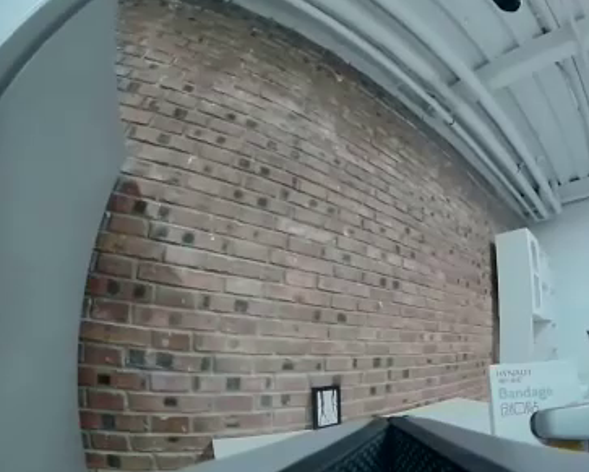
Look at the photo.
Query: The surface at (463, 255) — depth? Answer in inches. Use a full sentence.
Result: From the viewpoint of this photo, the surface at (463, 255) is 52.1 inches away.
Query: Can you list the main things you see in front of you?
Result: Brick wall, ceiling pipes, white shelving unit, small black-framed picture, bandage package, white surfaces
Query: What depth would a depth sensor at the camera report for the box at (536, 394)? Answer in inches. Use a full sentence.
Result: Relative to the camera, the box at (536, 394) sits at a depth of 4.1 inches.
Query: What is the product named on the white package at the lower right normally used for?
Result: Covering and protecting wounds
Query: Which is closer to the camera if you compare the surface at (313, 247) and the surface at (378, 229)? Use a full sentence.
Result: Between the surface at (378, 229) and the surface at (313, 247), the nearer to the camera turns out to be the surface at (313, 247).
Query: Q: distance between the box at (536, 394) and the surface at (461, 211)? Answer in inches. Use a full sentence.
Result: Going straight from the box at (536, 394) to the surface at (461, 211) covers 66.2 inches.
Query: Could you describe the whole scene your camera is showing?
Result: You are looking at a tilted view of a large reddish-brown brick wall beneath a white ceiling with exposed pipes and beams. A small black-framed picture is near the base of the view, with white surfaces nearby. On the right are a tall white shelving unit and a white package labelled 'Bandage', and a dark textured object pokes in at the bottom.
